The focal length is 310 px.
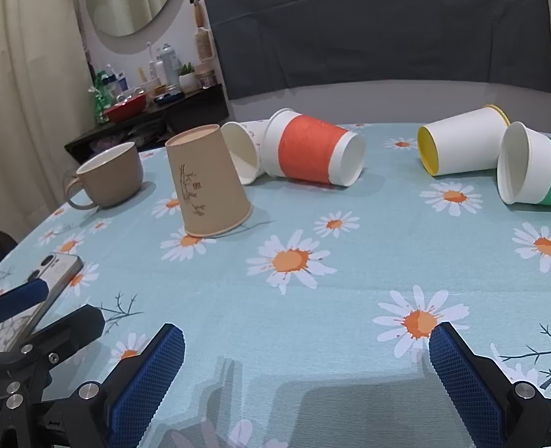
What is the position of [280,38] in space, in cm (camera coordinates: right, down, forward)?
(0.4, -61.4, 88.1)

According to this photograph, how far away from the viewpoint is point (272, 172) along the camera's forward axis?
32.5 cm

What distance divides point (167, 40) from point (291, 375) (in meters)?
1.241

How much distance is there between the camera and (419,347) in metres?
0.135

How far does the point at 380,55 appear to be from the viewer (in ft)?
2.632

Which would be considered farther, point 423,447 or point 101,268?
point 101,268

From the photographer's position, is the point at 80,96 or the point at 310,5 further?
the point at 80,96

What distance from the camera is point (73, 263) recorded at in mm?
268

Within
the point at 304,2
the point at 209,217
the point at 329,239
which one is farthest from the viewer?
the point at 304,2

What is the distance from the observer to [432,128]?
256 millimetres

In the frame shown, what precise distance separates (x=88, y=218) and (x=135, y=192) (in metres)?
0.084

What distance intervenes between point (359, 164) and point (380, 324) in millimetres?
188

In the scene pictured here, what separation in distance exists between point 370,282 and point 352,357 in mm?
56

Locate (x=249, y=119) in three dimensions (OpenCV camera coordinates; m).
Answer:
(-0.102, -0.388, 1.093)

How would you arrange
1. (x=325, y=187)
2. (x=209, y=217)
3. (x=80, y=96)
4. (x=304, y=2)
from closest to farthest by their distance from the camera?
(x=209, y=217), (x=325, y=187), (x=304, y=2), (x=80, y=96)

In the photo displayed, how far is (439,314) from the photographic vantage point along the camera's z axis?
149 mm

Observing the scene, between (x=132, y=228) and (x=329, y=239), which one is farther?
(x=132, y=228)

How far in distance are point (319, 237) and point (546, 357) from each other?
0.181 meters

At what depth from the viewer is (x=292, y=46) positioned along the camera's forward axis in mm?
884

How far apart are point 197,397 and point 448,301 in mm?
151

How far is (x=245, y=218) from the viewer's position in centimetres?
28.0

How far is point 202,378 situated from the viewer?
0.149m

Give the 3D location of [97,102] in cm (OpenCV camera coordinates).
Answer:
(-79.7, -54.0, 111.2)
